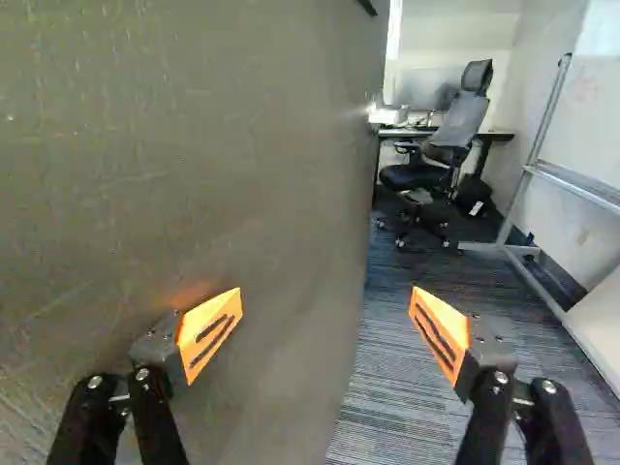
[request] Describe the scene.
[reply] A gripper with two orange-tipped fingers is held close to a large, flat greyish-brown surface that fills the left side of the view. To the right, a striped grey carpet leads to an office chair in front of a desk. A metal frame stands near the white wall on the right.
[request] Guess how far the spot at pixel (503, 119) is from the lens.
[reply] It's 2.27 m away.
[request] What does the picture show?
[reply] It shows a gripper's two fingers beside a large flat panel, with an office chair and desk in the background.
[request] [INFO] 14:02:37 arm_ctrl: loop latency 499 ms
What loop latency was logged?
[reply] 499 ms
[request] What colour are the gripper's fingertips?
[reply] The fingertips are orange.
